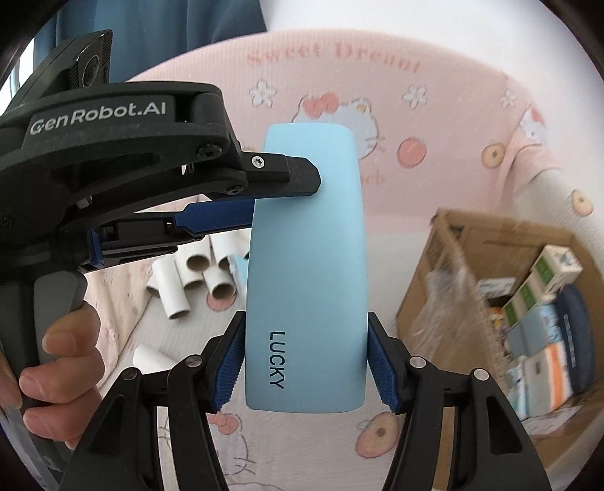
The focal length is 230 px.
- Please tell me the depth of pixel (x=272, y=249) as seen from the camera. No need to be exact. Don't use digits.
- one hundred eight millimetres
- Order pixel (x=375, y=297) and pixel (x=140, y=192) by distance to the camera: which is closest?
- pixel (x=140, y=192)
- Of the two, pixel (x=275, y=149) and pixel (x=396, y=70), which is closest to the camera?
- pixel (x=275, y=149)
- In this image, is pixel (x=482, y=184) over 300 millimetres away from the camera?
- yes
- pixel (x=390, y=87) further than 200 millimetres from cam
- yes
